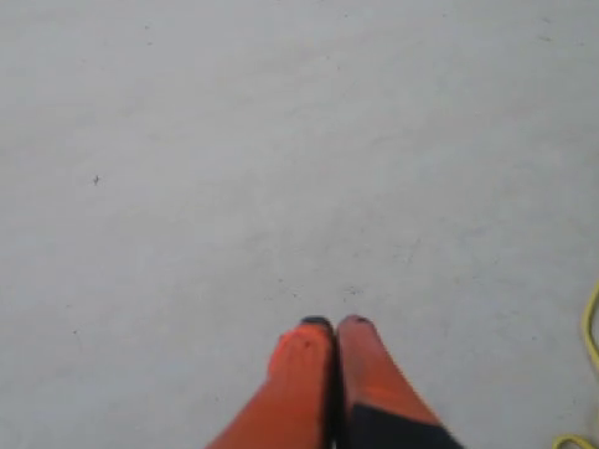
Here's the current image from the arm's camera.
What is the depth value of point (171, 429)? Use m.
0.349 meters
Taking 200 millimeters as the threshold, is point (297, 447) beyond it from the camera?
nope
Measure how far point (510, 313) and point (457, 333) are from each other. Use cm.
3.8 centimeters
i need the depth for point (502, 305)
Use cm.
38.6 centimeters
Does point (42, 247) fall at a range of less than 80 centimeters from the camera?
yep
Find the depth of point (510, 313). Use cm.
38.3 centimeters
